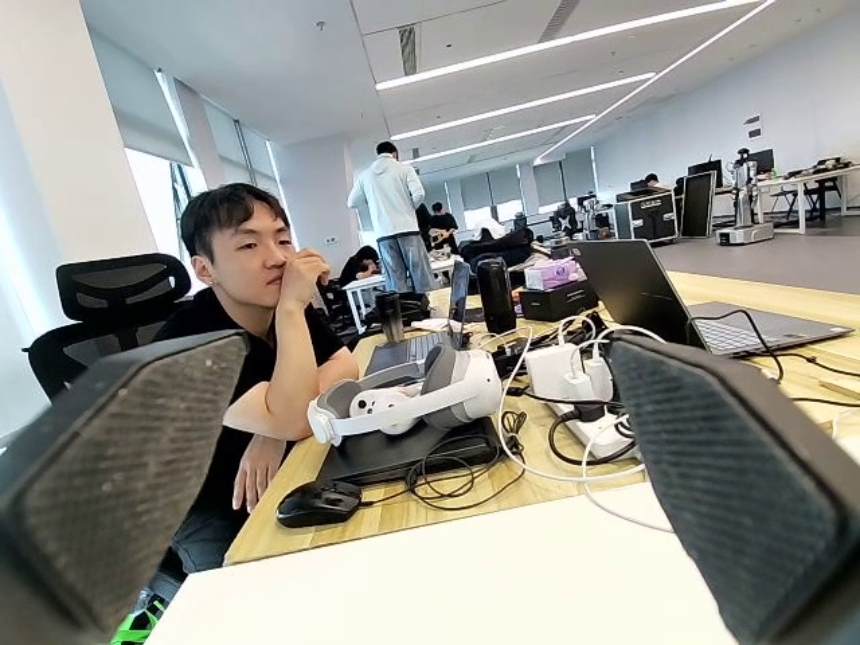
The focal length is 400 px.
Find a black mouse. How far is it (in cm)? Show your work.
Location: (320, 504)
Opposite edges: (278, 507), (360, 498)
Size in pixels = sqrt((360 - 278)^2 + (507 - 498)^2) = 82 px
True size ≈ 10.1 cm
Distance = focal length * true size / size in pixels = 400 * 10.1 / 82 = 49.3 cm
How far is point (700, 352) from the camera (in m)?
0.066
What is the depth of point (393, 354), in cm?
119.8
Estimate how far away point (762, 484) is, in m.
0.051
